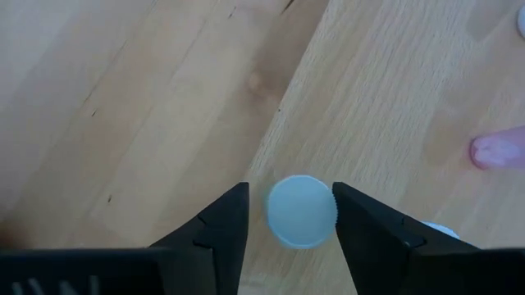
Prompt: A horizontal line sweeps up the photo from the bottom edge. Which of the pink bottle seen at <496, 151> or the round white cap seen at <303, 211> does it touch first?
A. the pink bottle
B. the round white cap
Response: B.

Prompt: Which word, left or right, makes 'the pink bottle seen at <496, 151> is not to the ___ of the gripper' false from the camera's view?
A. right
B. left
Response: A.

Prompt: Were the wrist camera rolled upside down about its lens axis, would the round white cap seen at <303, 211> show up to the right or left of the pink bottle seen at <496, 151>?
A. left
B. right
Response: B.

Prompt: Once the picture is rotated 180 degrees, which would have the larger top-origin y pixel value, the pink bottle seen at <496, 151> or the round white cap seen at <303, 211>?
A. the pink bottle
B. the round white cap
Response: A.

